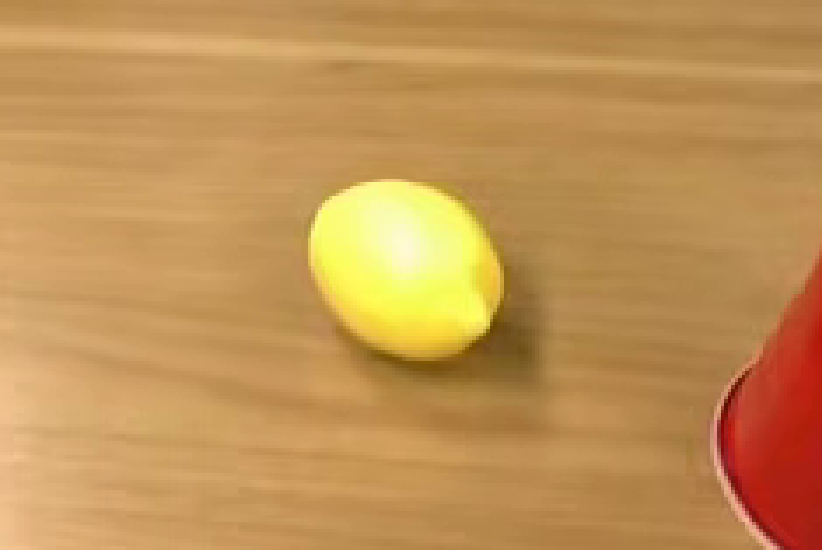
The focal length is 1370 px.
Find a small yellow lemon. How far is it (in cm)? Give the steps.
Location: (404, 264)
Endpoints: (364, 184), (451, 356)
Apparent size = √((451 - 364)² + (356 - 184)²) = 193 px
Actual size ≈ 5.8 cm
Depth = focal length × actual size / apparent size = 1370 × 5.8 / 193 = 41.2 cm
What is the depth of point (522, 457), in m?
0.394
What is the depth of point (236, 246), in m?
0.463
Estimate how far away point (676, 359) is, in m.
0.419
